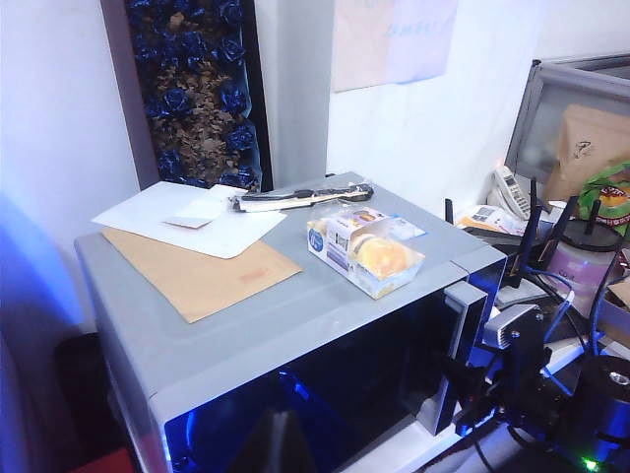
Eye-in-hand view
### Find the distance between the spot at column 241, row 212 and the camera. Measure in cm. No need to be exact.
62 centimeters

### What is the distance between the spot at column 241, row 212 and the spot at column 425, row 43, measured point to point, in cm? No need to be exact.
52 centimeters

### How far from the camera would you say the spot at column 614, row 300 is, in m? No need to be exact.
0.83 meters

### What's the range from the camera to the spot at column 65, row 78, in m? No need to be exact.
0.73 meters

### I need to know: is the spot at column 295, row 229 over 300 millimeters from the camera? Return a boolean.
true

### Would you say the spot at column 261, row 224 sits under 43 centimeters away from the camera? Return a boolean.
false

